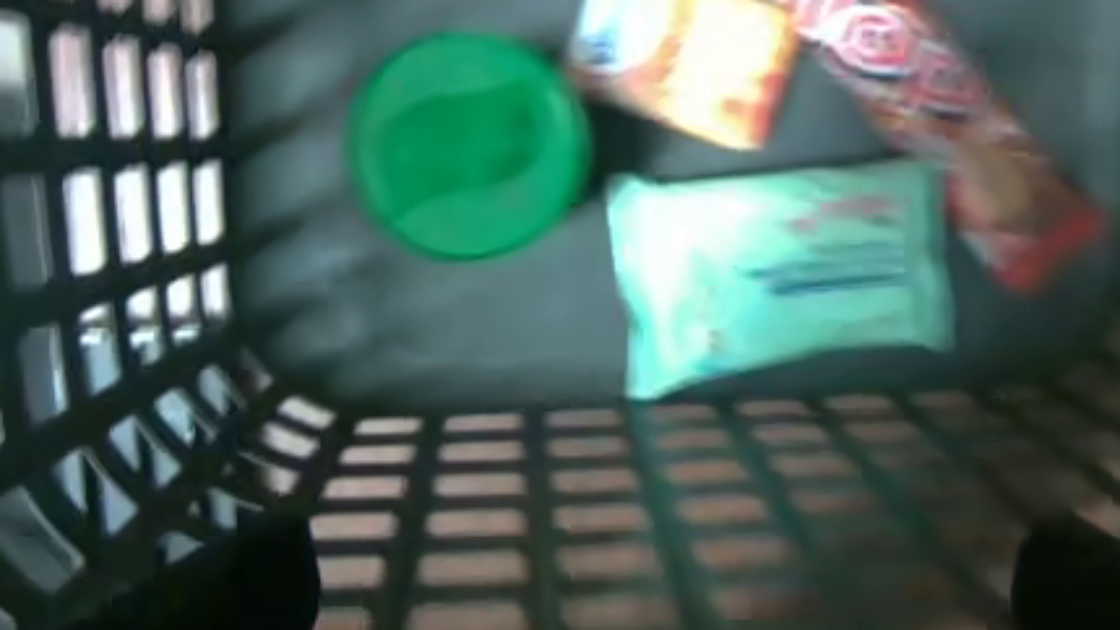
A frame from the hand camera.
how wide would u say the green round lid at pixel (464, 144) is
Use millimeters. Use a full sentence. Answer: From the image, the width of the green round lid at pixel (464, 144) is estimated at 67mm.
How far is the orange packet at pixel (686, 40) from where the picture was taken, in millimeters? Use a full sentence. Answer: In this image, the depth of the orange packet at pixel (686, 40) is roughly 298mm.
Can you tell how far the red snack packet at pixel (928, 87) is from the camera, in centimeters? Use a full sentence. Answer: From the lens, the red snack packet at pixel (928, 87) is about 32.4cm away.
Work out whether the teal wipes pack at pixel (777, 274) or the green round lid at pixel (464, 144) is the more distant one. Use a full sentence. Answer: For the teal wipes pack at pixel (777, 274) versus the green round lid at pixel (464, 144), the deeper object is the teal wipes pack.
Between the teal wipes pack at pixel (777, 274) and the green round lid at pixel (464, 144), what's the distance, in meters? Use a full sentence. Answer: distance from the teal wipes pack at pixel (777, 274) to the green round lid at pixel (464, 144) is roughly 0.132m
